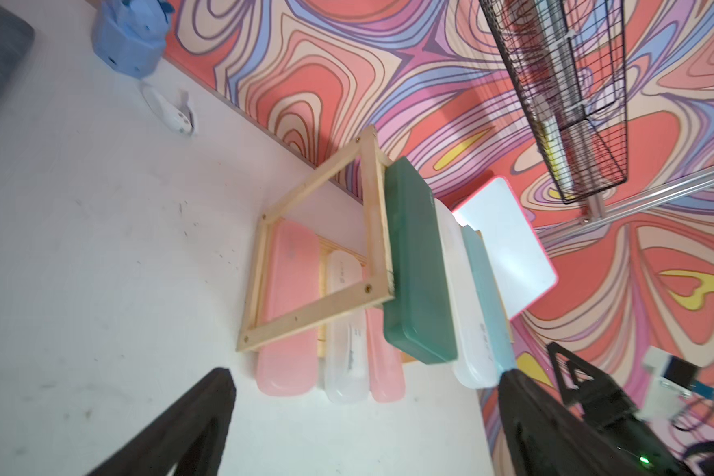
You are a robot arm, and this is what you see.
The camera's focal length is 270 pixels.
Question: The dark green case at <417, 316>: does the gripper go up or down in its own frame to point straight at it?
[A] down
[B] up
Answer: A

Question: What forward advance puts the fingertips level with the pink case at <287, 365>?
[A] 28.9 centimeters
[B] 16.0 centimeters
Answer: B

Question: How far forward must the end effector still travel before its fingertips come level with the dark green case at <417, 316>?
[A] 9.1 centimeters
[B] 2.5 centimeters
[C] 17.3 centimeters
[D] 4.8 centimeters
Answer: A

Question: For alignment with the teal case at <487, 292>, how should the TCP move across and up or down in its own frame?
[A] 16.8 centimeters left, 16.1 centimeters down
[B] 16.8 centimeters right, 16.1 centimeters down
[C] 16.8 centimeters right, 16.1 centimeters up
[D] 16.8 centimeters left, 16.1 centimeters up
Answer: B

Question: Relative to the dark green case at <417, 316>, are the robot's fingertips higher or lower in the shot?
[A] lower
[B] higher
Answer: A

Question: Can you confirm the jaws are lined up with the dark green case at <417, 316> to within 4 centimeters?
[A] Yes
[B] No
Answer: B

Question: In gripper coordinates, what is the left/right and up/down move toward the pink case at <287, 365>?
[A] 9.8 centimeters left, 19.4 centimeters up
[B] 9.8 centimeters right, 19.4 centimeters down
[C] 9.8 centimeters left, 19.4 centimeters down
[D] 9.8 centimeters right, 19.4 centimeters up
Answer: C

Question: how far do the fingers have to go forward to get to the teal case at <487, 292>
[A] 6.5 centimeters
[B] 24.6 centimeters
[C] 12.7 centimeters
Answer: B

